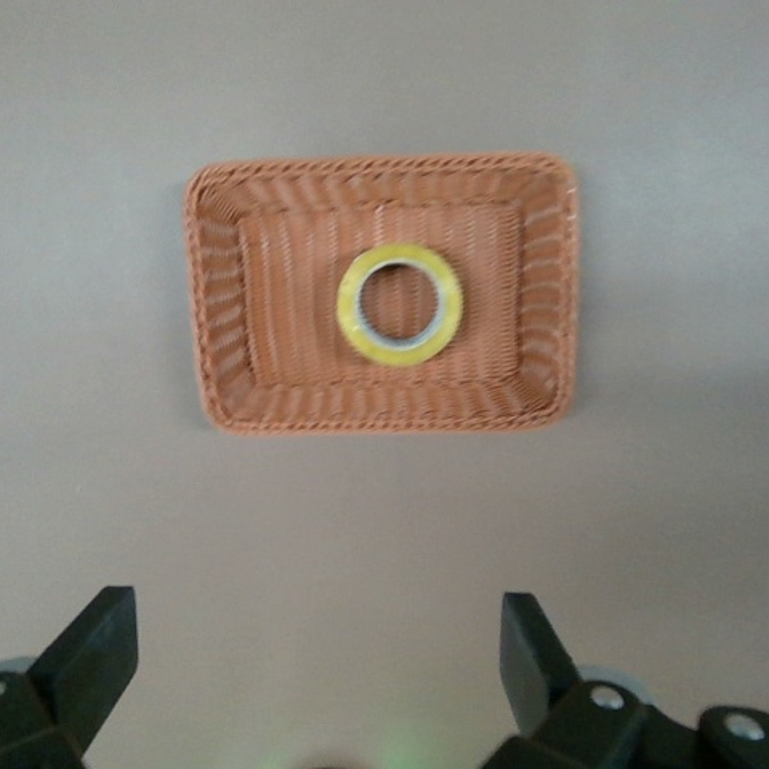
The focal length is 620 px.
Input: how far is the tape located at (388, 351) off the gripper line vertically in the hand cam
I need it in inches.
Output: Approximately 2.5in up.
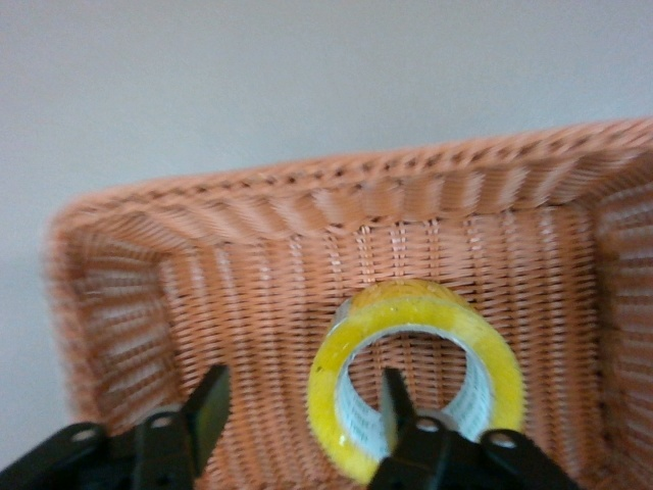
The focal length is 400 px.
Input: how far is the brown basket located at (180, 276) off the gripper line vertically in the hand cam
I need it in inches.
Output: Approximately 1.4in up.
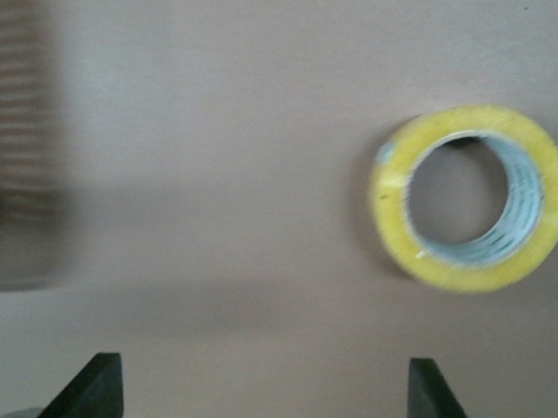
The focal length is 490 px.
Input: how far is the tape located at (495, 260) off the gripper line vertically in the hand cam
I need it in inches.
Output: Approximately 0.6in up.
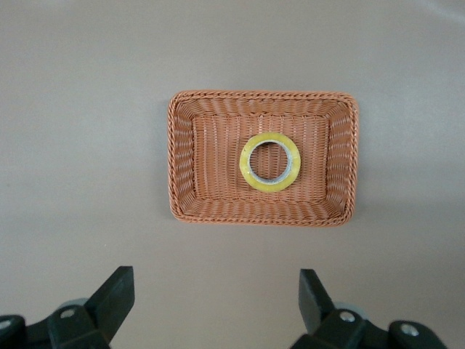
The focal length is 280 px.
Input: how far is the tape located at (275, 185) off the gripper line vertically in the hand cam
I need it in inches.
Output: Approximately 0.6in up.
